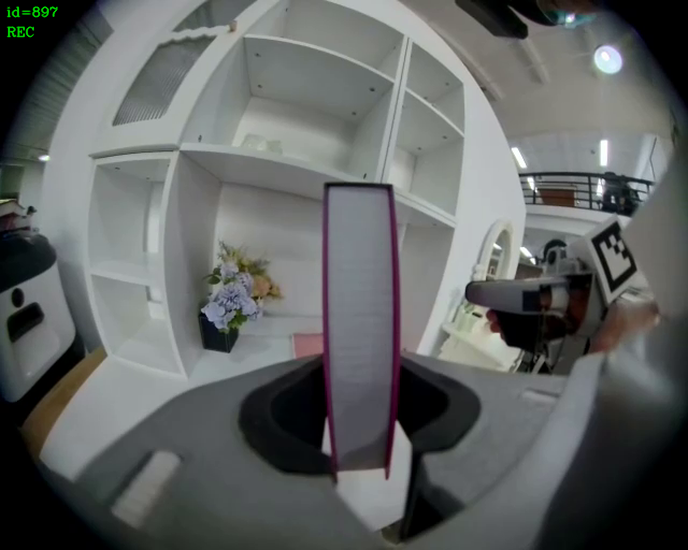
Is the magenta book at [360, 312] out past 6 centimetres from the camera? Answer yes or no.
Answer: Yes.
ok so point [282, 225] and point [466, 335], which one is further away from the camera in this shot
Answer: Point [466, 335] is farther.
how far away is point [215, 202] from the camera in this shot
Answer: Around 37.0 centimetres.
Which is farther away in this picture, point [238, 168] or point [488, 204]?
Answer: It's point [488, 204].
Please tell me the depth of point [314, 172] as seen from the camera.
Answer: Roughly 26.9 centimetres.
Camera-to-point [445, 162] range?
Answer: Depth: 44.3 centimetres.
